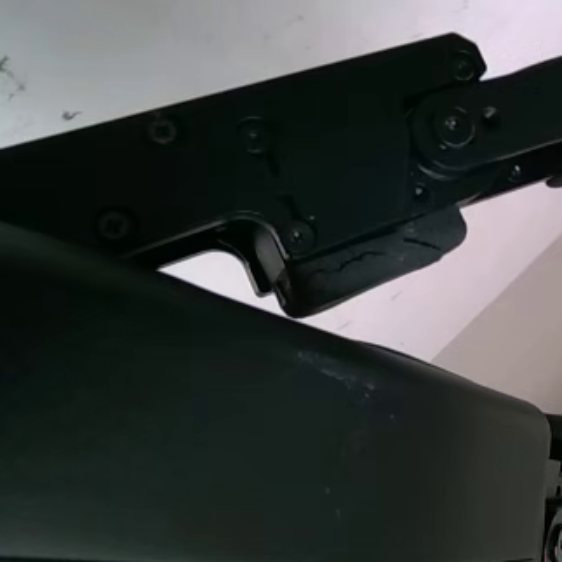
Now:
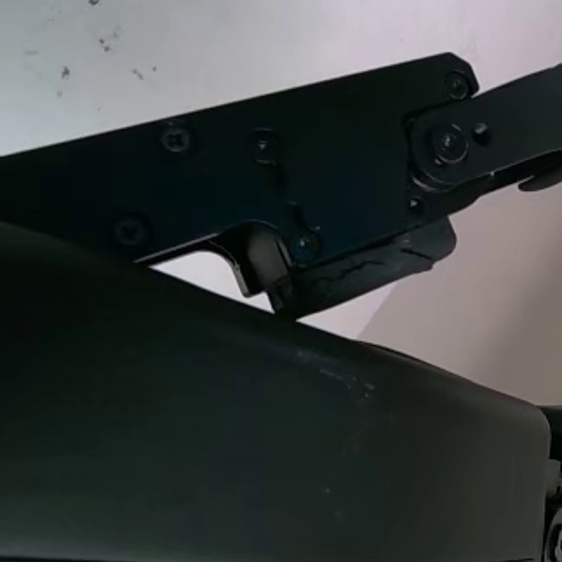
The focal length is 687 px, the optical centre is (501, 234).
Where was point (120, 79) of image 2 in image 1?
hidden
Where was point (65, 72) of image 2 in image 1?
hidden
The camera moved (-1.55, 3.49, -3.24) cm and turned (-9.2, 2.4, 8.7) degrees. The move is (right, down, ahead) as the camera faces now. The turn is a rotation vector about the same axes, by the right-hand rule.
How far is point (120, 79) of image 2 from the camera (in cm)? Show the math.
In image 1: hidden, so can't triangulate
Depth by eye ≈ 29.4 cm
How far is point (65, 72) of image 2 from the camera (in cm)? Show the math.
In image 1: hidden, so can't triangulate
Depth by eye ≈ 26.9 cm
